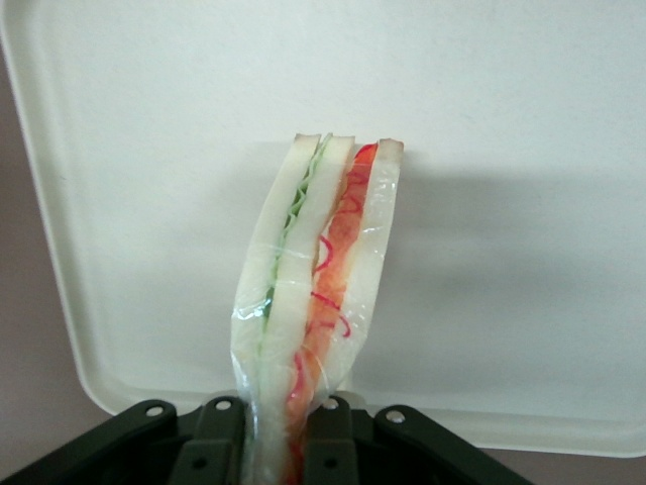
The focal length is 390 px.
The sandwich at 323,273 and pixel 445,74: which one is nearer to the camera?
sandwich at 323,273
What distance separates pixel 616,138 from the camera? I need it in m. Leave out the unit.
0.190
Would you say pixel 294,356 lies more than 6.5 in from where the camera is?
nope
